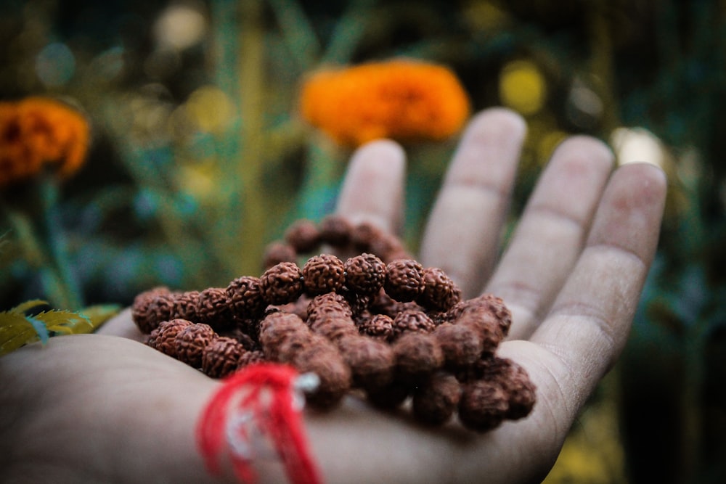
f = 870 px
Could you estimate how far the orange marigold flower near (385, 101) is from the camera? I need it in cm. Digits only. 28.3
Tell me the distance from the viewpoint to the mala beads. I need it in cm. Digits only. 17.3
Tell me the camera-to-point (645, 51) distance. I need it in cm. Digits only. 36.7
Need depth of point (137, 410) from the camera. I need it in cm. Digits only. 15.3
